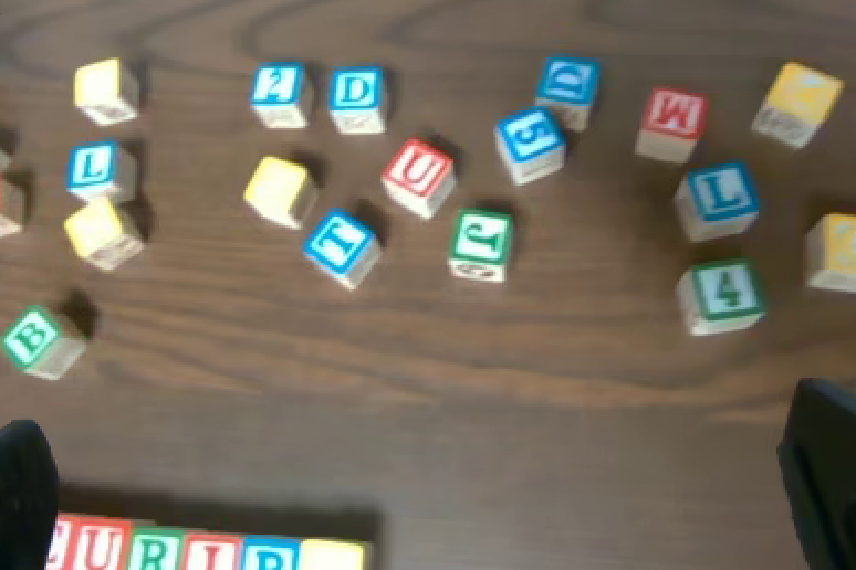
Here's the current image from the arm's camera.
Q1. how far ahead of the gripper tips is the yellow-faced cube seen at (279, 195) along its axis
A: 50.3 cm B: 31.6 cm
A1. B: 31.6 cm

Q2. how much left or right till im lined up with the yellow-faced cube seen at (279, 195)
A: right by 7.2 cm B: left by 7.2 cm
A2. B: left by 7.2 cm

